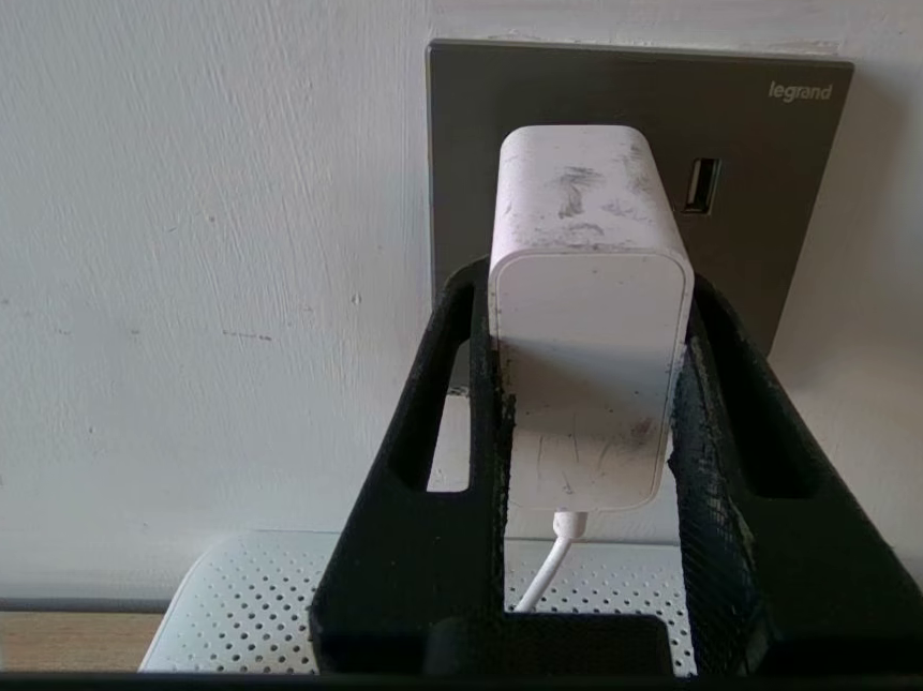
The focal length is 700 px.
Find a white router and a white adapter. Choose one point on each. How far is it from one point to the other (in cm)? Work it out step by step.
White router: at (262, 606), depth ≈ 20.8 cm
White adapter: at (589, 348), depth ≈ 10.9 cm
Offset in the image plane ≈ 11.9 cm
Depth offset = 20.8 − 10.9 = 9.9 cm
Total distance = √(offset in the image plane² + depth offset²) = √(11.9² + 9.9²) = 15.5 cm
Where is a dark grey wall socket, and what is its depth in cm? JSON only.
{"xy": [776, 166], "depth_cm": 15.7}
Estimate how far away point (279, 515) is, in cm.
22.6
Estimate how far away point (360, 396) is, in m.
0.202
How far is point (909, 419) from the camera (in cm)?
20.6
